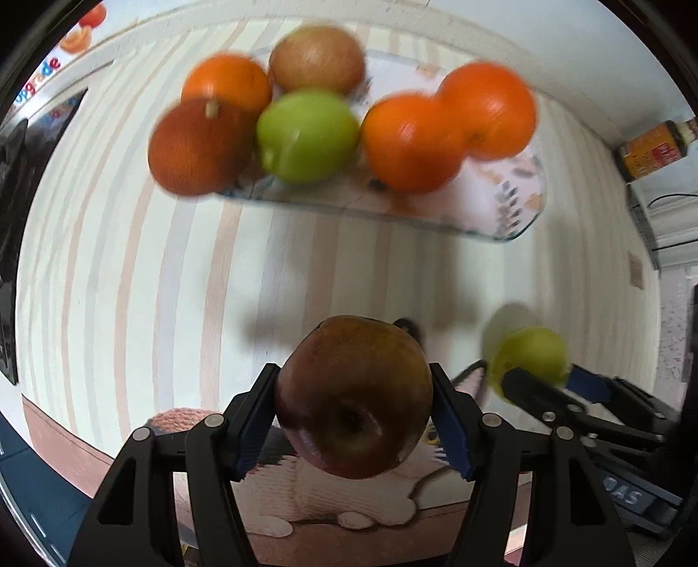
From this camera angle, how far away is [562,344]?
0.128 meters

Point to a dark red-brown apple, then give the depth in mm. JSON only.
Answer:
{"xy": [354, 397], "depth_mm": 81}

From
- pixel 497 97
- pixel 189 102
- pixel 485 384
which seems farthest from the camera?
pixel 485 384

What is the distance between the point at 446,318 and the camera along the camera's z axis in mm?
173

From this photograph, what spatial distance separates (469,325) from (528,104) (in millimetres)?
163

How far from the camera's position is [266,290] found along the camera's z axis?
159 millimetres

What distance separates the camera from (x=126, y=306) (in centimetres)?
14.3

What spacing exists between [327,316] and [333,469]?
0.095m

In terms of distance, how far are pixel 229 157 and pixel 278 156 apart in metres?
0.025

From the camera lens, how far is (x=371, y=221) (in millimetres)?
170

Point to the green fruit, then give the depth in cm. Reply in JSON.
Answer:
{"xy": [530, 356], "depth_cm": 12.6}

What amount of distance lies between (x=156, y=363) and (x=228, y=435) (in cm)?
12.3

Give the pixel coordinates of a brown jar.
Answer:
(650, 151)

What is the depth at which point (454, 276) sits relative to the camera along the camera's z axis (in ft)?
0.578

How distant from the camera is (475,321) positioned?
0.578 ft

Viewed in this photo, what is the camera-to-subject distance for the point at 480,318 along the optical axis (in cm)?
17.7

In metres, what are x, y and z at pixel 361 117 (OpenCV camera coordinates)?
(0.008, -0.134, 0.167)

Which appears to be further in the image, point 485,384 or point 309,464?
point 485,384

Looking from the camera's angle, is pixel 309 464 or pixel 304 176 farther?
pixel 309 464

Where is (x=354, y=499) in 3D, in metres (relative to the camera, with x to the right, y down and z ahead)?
(0.002, 0.149, 0.156)
